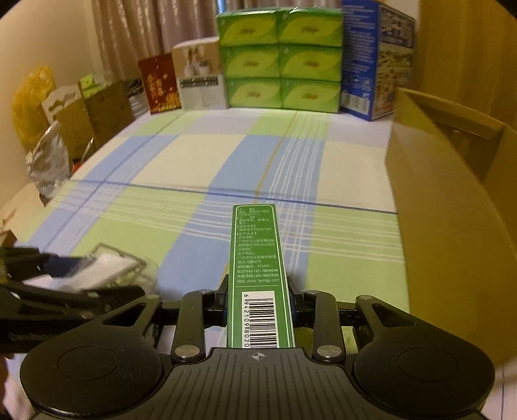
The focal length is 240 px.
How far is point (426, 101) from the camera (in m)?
0.239
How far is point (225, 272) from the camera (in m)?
0.225
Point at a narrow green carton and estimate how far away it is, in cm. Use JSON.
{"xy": [255, 258], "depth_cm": 12.1}
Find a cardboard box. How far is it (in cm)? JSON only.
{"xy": [446, 200], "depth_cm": 13.1}
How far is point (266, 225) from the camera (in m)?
0.141
